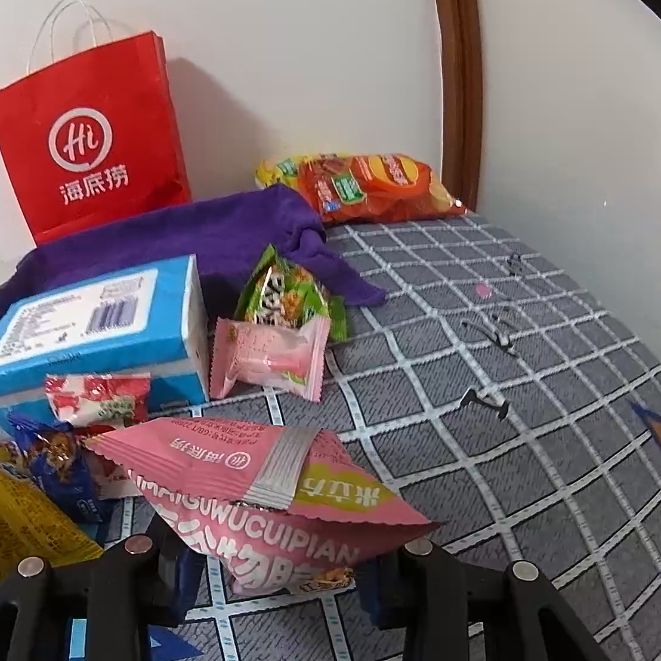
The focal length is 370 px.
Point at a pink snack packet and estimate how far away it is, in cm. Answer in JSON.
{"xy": [259, 354], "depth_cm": 20.8}
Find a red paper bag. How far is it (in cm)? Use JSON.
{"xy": [87, 130], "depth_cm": 31.5}
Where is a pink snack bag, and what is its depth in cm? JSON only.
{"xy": [206, 475], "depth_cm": 7.8}
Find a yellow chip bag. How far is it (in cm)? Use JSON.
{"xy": [14, 524], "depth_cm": 12.8}
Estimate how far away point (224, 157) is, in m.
0.487
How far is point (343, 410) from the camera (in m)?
0.200
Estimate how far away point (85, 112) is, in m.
0.298
